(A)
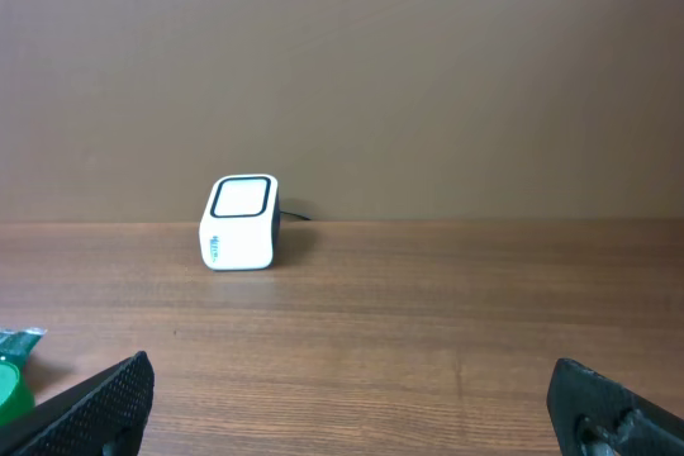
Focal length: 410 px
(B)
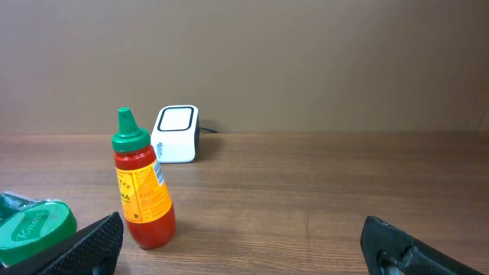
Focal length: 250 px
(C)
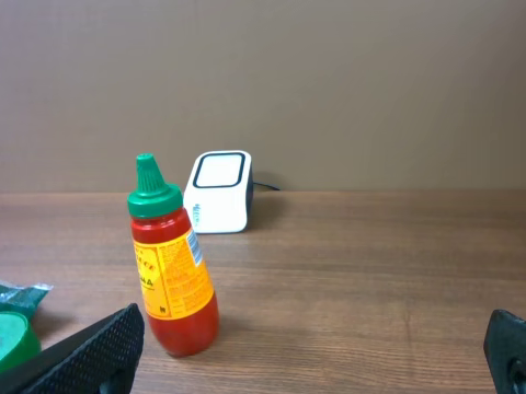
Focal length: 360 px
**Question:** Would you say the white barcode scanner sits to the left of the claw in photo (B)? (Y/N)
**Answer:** Y.

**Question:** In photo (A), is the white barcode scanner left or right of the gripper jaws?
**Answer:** Left.

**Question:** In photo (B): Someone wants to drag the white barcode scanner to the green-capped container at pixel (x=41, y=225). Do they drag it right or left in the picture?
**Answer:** Left.

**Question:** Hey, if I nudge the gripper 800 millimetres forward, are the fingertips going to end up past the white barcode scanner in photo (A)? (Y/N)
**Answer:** Y.

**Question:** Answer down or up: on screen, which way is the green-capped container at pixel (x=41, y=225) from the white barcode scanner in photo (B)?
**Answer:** Down.

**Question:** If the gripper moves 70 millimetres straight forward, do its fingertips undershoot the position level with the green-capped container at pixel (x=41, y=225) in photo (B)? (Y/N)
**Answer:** Y.

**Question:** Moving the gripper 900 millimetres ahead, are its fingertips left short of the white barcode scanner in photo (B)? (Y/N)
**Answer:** N.

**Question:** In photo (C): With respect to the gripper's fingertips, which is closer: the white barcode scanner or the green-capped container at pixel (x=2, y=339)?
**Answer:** The green-capped container.

